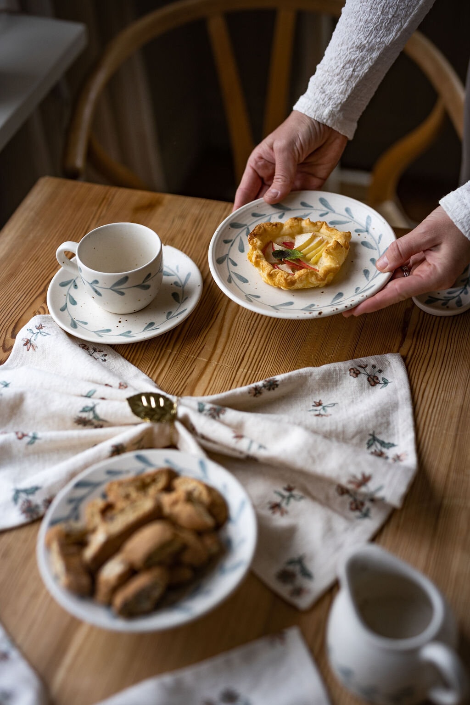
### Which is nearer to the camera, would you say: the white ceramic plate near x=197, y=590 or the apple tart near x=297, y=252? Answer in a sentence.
In this photo, of the white ceramic plate near x=197, y=590 and the apple tart near x=297, y=252, the one closer to the camera is the white ceramic plate.

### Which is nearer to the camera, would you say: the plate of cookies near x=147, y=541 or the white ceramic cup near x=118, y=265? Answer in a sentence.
In this photo, of the plate of cookies near x=147, y=541 and the white ceramic cup near x=118, y=265, the one closer to the camera is the plate of cookies.

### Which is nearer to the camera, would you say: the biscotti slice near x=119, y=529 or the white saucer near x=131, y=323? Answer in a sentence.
In this photo, of the biscotti slice near x=119, y=529 and the white saucer near x=131, y=323, the one closer to the camera is the biscotti slice.

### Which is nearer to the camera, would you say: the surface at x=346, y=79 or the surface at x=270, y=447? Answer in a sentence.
In this photo, of the surface at x=346, y=79 and the surface at x=270, y=447, the one closer to the camera is the surface at x=270, y=447.

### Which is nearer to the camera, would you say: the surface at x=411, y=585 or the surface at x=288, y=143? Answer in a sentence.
In this photo, of the surface at x=411, y=585 and the surface at x=288, y=143, the one closer to the camera is the surface at x=411, y=585.

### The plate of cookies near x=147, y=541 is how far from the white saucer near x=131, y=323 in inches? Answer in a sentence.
The estimated distance from the plate of cookies near x=147, y=541 to the white saucer near x=131, y=323 is 11.9 inches.

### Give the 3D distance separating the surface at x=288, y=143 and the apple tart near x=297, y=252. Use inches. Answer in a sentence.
Going straight from the surface at x=288, y=143 to the apple tart near x=297, y=252 covers 6.1 inches.

